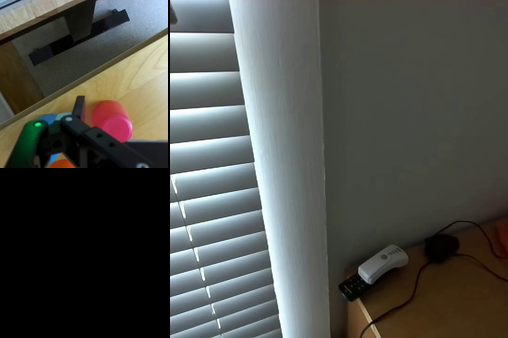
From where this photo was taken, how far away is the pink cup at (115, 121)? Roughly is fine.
about 27 cm
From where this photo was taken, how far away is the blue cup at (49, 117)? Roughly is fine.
about 34 cm
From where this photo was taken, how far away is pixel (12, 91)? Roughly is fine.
about 115 cm
